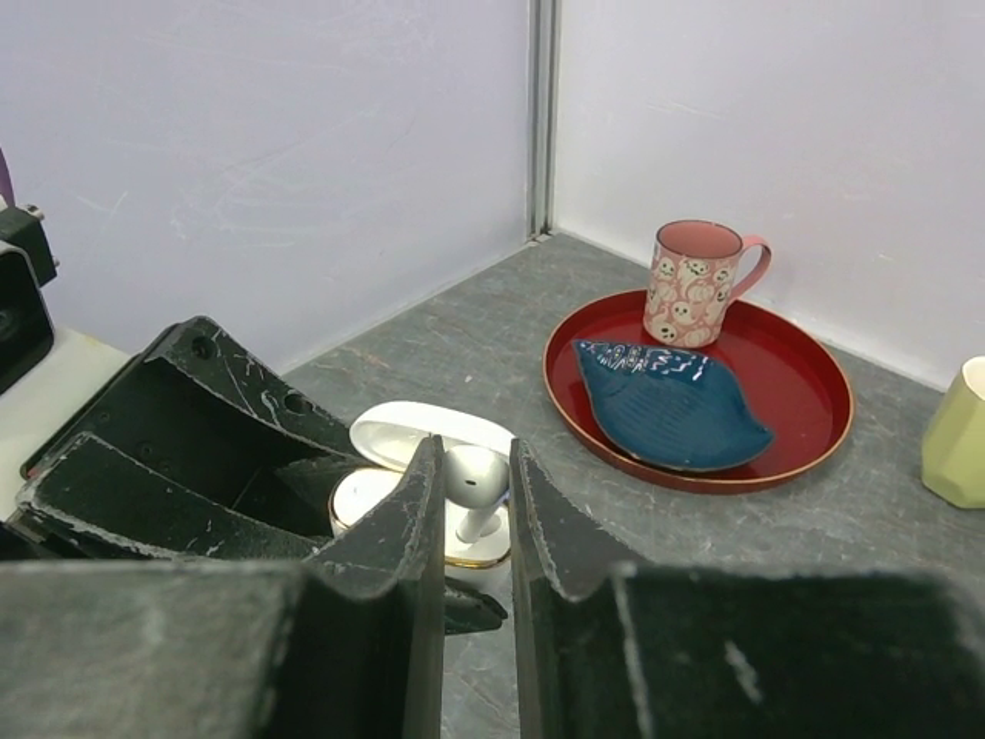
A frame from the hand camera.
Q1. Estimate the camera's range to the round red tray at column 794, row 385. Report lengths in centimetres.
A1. 62.5 centimetres

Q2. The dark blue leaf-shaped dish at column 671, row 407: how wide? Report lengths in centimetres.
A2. 15.0 centimetres

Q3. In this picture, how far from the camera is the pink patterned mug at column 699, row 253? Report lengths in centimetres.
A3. 62.0 centimetres

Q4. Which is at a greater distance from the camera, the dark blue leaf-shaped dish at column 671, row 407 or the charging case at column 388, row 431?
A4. the dark blue leaf-shaped dish

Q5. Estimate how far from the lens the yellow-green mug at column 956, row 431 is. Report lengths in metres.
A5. 0.469 metres

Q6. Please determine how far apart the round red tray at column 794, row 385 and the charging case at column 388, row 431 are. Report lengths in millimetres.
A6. 572 millimetres

